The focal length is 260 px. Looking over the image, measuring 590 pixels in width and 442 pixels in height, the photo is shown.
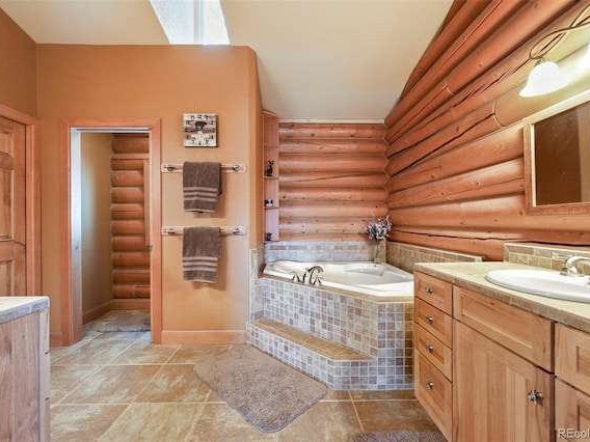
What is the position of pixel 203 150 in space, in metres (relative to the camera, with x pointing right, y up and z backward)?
(-0.89, 0.68, -2.54)

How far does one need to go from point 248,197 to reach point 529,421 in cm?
226

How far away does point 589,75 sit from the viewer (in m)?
1.23

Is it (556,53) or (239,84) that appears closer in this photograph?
(556,53)

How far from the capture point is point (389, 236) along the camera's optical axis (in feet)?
11.4

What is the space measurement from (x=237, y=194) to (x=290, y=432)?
1.88 m

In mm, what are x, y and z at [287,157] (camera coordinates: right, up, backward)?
(-109, 861, -3546)

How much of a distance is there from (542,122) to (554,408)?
1.39 m

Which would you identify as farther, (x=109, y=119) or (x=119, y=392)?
(x=109, y=119)

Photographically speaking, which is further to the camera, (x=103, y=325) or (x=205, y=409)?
(x=103, y=325)

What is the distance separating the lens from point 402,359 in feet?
6.09

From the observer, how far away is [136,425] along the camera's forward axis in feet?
5.04

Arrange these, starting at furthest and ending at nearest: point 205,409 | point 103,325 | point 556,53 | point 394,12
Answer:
point 103,325 → point 394,12 → point 205,409 → point 556,53

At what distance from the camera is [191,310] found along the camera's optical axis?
8.35ft

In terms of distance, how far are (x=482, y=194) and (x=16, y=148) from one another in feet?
12.7

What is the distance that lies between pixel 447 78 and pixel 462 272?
5.80 ft

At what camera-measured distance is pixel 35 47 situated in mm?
2487

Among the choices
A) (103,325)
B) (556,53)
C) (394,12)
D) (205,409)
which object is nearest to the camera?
(556,53)

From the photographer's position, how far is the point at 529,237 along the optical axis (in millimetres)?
1552

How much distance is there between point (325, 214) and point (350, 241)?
19.4 inches

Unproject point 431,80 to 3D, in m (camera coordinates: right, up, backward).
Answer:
(1.25, 1.29, -2.42)

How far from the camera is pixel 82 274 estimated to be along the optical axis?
3004 millimetres

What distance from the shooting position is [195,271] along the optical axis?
246 cm
